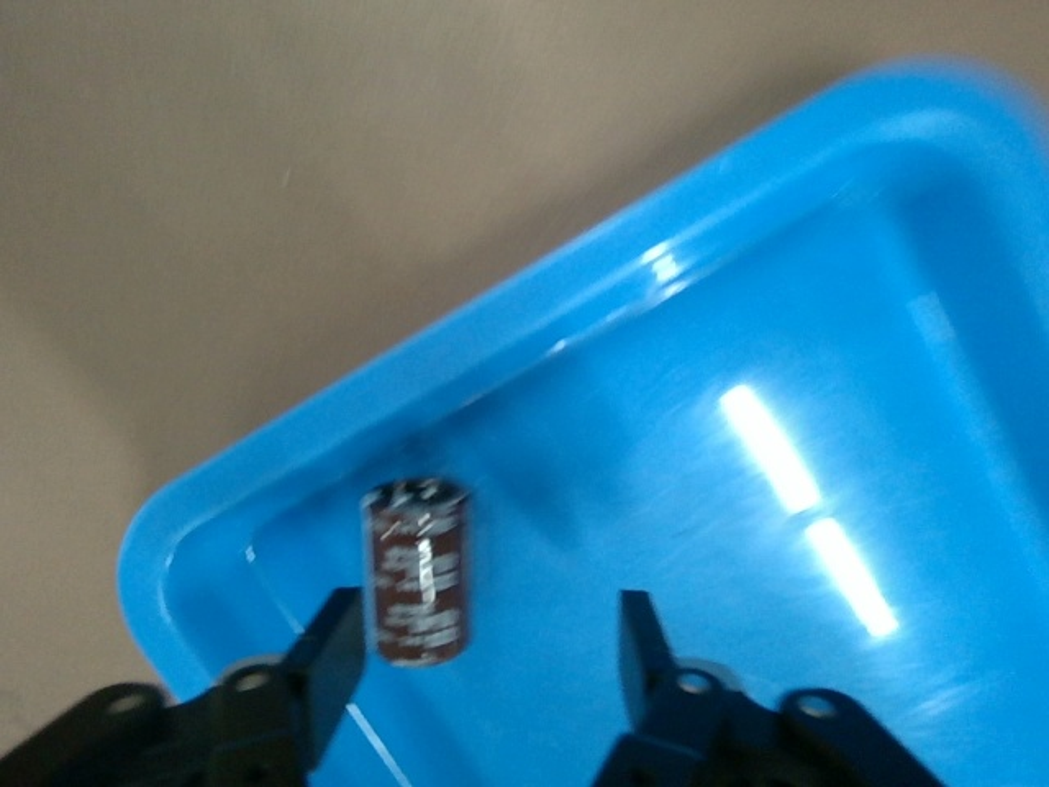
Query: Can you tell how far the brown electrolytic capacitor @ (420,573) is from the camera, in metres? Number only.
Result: 0.160
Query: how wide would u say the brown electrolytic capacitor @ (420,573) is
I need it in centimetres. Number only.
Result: 2.5
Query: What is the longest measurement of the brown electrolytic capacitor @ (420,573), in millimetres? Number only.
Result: 48
